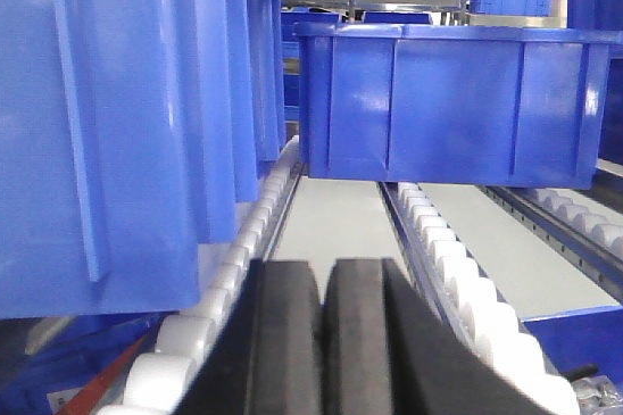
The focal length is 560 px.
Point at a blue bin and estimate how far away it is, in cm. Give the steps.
Pixel: (453, 105)
Opposite edges: (300, 99), (601, 110)
Apparent size = sqrt((601 - 300)^2 + (110 - 99)^2) = 301 px
True size: about 32.3 cm
Depth = focal length * true size / apparent size = 560 * 32.3 / 301 = 60.1 cm
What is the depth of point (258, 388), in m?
0.076
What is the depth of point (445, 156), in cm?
63.1
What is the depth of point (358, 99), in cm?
60.6
